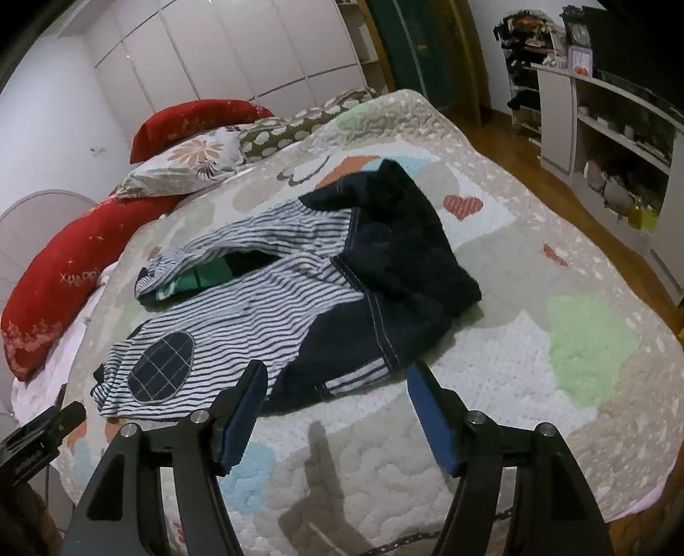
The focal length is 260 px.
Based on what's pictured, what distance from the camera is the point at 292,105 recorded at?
163.9 cm

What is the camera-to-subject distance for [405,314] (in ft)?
0.562

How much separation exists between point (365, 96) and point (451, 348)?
2.194 feet

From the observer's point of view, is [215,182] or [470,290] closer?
[470,290]

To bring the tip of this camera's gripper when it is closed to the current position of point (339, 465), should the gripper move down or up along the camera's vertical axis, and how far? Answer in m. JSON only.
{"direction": "down", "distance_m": 0.064}

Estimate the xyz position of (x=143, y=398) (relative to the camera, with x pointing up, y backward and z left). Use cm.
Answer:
(-10.9, -20.5, 20.3)

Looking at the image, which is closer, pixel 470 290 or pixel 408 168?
pixel 470 290

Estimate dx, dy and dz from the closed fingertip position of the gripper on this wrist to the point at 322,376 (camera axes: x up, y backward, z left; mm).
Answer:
(-15, -28, 10)

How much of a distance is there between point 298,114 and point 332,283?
65.8cm

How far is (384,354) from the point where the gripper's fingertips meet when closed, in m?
0.038

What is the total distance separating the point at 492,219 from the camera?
21.9 cm

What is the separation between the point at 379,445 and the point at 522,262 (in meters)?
0.178

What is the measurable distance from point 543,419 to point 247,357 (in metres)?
0.219

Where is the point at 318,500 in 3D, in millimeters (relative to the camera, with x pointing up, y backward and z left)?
(-122, -120, 11)

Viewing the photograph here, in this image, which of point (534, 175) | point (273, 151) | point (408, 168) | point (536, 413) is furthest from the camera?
point (534, 175)

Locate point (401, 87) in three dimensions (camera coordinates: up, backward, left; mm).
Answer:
(2223, -2117, -696)

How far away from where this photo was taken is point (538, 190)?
1.011m

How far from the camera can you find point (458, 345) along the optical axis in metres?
0.157

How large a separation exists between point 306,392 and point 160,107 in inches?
99.05

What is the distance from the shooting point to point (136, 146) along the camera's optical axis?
1.810ft

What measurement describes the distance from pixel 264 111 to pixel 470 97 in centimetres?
210.1

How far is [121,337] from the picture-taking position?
0.306 meters

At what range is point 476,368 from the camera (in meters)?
0.143

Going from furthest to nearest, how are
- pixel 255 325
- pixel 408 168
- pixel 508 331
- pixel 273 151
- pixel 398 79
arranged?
pixel 398 79, pixel 273 151, pixel 408 168, pixel 255 325, pixel 508 331

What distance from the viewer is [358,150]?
0.413 m

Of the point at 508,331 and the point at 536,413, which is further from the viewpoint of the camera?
the point at 508,331

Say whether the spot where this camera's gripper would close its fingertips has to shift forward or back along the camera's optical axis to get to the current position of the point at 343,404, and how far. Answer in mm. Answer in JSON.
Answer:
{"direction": "forward", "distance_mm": 26}
